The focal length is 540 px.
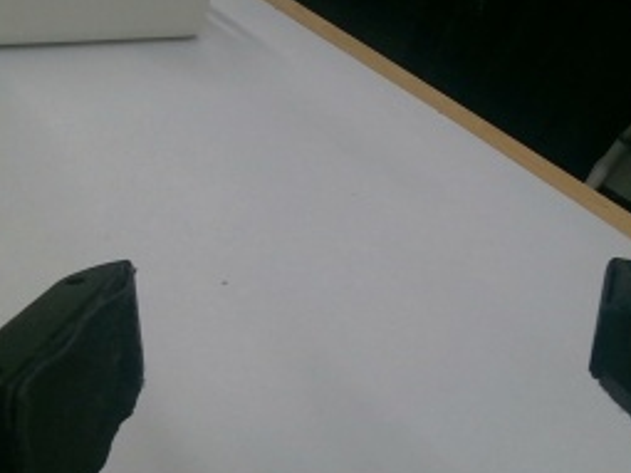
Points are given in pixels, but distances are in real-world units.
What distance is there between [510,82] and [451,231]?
4.999 ft

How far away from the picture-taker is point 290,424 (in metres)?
0.190

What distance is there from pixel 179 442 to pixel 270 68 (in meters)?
0.315

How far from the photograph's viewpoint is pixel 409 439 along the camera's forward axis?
0.655ft

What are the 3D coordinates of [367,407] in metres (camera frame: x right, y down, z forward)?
(0.020, 0.066, 0.205)

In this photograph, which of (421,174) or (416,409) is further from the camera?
(421,174)

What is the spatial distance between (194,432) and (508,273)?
20.1cm

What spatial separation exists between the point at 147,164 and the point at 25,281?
97mm

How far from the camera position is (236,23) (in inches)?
18.37

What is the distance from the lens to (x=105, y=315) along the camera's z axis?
0.079 metres

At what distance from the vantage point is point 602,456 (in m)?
0.220

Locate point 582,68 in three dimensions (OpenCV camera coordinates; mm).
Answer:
(774, -487, 1554)

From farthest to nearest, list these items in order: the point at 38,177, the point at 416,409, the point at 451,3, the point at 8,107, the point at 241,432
the point at 451,3
the point at 8,107
the point at 38,177
the point at 416,409
the point at 241,432

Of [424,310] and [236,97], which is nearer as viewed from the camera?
[424,310]

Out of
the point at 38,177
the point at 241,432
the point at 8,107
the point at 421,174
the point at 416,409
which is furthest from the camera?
the point at 421,174

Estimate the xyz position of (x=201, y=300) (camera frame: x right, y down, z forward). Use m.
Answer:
(-0.047, 0.027, 0.221)

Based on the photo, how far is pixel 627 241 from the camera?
14.90 inches

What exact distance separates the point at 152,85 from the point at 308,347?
0.214 meters

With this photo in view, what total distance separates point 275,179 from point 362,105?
14.4 cm

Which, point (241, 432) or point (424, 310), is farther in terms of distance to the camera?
point (424, 310)

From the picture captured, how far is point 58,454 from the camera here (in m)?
0.065

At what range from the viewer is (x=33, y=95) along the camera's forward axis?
0.975 ft

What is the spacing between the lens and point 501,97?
1.696m
